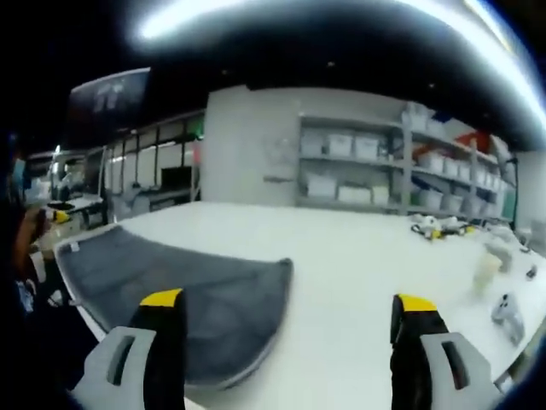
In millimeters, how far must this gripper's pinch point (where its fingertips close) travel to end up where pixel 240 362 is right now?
125

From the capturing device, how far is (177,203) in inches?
98.47

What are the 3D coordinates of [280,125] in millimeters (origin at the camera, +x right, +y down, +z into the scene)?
(-67, -1458, 2734)

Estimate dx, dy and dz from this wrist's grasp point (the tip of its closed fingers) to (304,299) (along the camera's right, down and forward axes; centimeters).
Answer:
(2.3, 9.2, 15.8)

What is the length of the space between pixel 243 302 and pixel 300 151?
2.296 m

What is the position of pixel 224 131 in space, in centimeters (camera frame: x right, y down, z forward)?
(-104.8, -145.2, 283.1)

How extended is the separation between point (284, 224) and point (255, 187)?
7.464ft

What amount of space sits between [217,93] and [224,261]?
3.454m

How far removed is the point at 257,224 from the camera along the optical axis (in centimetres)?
77.1

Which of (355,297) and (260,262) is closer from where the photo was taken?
(355,297)

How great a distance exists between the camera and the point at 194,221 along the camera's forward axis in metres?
0.747

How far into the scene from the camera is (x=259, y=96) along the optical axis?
8.766 ft

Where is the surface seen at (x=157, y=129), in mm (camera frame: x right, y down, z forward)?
(-3291, -2184, 3460)

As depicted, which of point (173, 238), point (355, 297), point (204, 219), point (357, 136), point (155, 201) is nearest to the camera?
point (355, 297)

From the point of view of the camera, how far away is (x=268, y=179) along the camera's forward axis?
291.4 cm

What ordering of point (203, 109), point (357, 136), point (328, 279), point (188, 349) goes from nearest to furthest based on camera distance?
point (188, 349) < point (328, 279) < point (357, 136) < point (203, 109)

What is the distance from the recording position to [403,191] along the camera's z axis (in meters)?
2.002

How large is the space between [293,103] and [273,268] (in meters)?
2.990

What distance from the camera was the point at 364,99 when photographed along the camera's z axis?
2412 millimetres

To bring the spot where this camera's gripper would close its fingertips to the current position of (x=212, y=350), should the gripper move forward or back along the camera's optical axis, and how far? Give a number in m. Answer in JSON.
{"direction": "forward", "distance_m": 0.028}

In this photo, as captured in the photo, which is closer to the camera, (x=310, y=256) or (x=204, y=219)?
(x=310, y=256)

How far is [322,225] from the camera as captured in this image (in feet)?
2.558

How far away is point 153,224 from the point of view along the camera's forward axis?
659 millimetres

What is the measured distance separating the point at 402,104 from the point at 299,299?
11.774 feet

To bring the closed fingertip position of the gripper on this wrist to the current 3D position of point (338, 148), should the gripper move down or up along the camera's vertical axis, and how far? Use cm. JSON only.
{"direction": "up", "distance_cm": 85.9}

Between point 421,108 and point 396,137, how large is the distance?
69.2 cm

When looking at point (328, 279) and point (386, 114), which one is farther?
point (386, 114)
